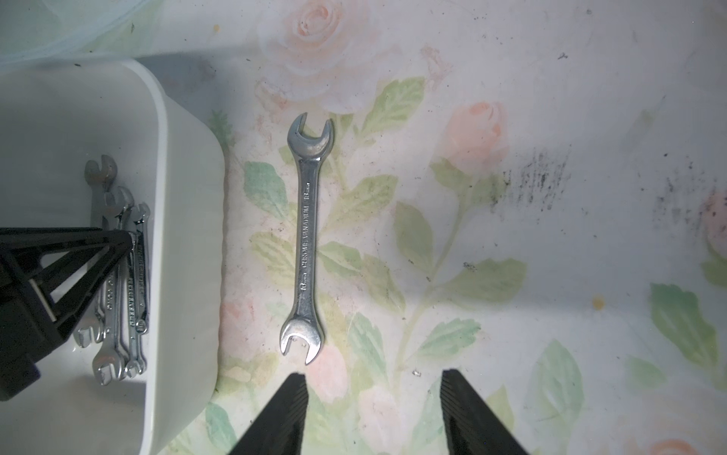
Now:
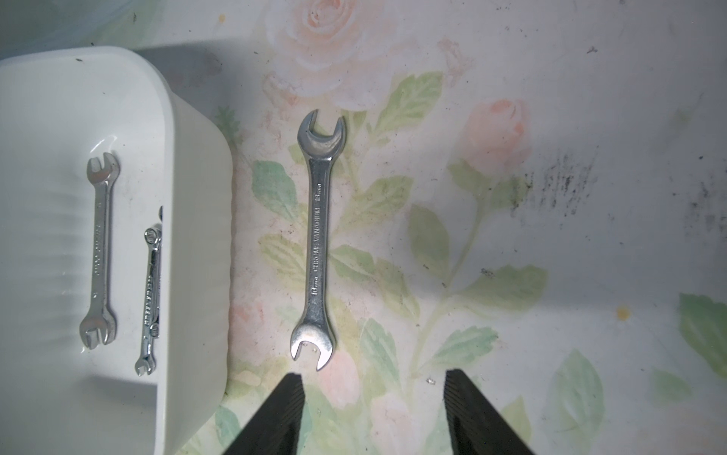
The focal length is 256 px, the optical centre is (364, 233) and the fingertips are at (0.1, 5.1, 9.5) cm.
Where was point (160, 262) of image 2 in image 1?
[153, 262]
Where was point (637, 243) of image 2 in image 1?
[609, 236]
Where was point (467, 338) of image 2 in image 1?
[451, 330]
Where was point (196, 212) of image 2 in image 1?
[187, 210]
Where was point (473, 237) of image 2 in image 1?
[456, 232]
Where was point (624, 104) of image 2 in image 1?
[594, 106]
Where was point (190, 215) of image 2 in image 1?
[182, 212]
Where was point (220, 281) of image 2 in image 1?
[211, 279]
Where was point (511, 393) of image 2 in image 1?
[494, 383]
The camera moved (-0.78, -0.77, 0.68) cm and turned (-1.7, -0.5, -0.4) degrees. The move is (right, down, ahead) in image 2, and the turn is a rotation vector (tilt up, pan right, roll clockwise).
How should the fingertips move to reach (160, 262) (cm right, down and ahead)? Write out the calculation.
In image 1: (153, 262)
Lens distortion: small
Corrected for the turn = (153, 262) rotated by (1.7, 0.5, 0.4) degrees = (157, 253)
Shift in y = 253 − 262 = -9 px, too small to triangulate
Depth by eye ≈ 20.9 cm
Right of the camera ≈ -16.8 cm
Down from the camera ≈ 2.2 cm
Offset = (right, down, depth) − fingertips = (-16.8, 2.2, 20.9) − (0.1, 5.1, 9.5) = (-16.9, -2.9, 11.4) cm
Between the fingers? no
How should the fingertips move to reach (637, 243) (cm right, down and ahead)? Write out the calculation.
In image 1: (609, 236)
Lens distortion: small
Corrected for the turn = (609, 236) rotated by (1.7, 0.5, 0.4) degrees = (613, 230)
Shift in x = 613 − 637 = -24 px
Pixels from centre = 613 − 364 = 249 px
Depth = (focal length × move right − pixels from centre × move ahead) ÷ shift = (256 × (-0.78) − 249 × 0.68) ÷ (-24) = (-199.68 − 169.32) ÷ (-24) = -369 ÷ (-24) = 15.4 cm
Right of the camera = (x − centre x) × depth ÷ focal length = (637 − 364) × 15.4 ÷ 256 = 16.4 cm
Down from the camera = (y − centre y) × depth ÷ focal length = (243 − 233) × 15.4 ÷ 256 = 0.6 cm
Offset = (right, down, depth) − fingertips = (16.4, 0.6, 15.4) − (0.1, 5.1, 9.5) = (16.3, -4.5, 5.9) cm
Between the fingers? no
